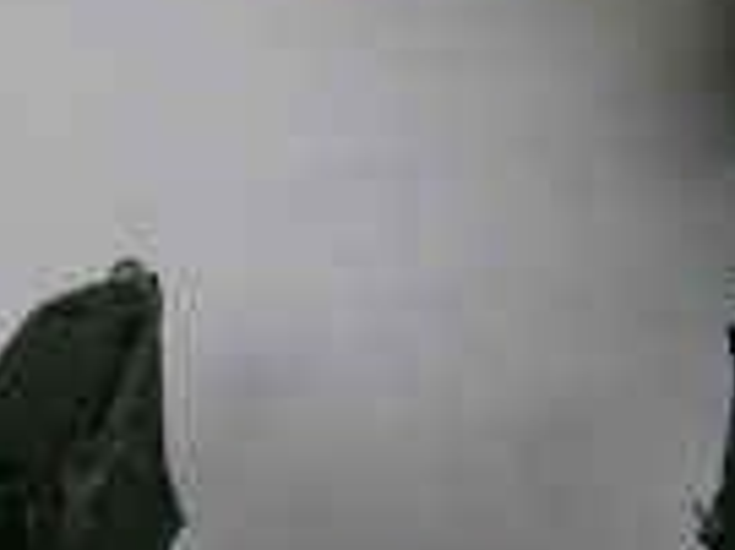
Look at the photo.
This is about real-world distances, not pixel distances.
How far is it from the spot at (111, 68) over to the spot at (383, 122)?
Roughly 4.1 cm.
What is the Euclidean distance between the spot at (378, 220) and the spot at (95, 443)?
Roughly 9.0 cm.
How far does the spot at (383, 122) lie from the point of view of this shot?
Roughly 17.4 cm.
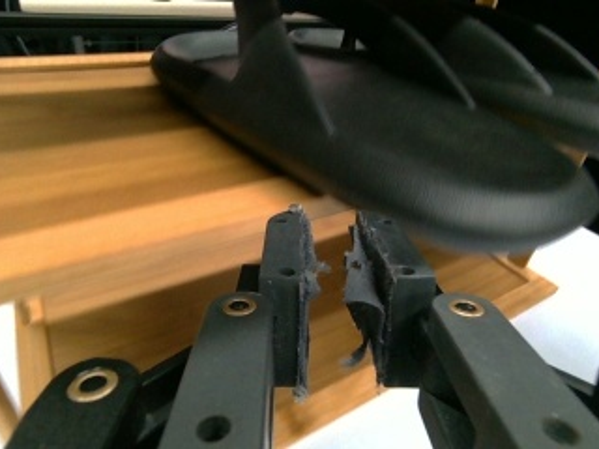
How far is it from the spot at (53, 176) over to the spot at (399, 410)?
Roughly 26.6 cm.
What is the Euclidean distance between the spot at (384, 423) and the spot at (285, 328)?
Roughly 24.6 cm.
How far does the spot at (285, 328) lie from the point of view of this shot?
Roughly 7.9 cm.
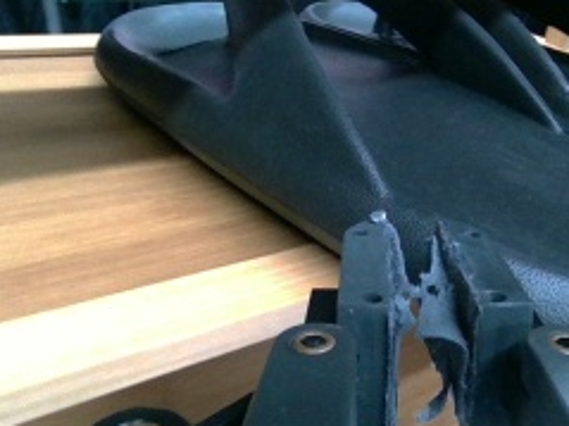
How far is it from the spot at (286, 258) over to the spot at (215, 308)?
Roughly 2.1 cm.
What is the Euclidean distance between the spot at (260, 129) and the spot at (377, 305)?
Roughly 9.0 cm.
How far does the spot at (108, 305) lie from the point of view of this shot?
Roughly 12.3 cm.
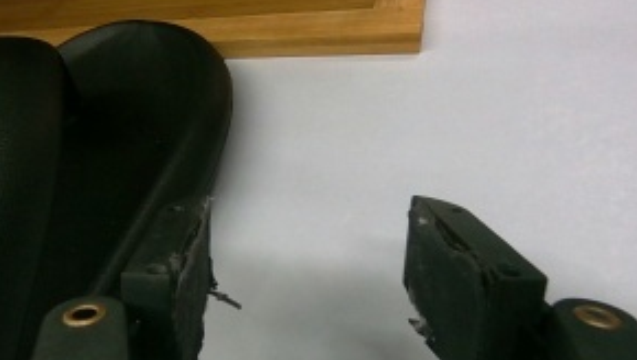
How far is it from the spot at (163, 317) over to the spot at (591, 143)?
Roughly 14.1 cm.
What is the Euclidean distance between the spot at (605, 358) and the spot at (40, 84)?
Roughly 14.3 cm.
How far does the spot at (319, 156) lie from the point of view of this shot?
Roughly 16.8 cm.
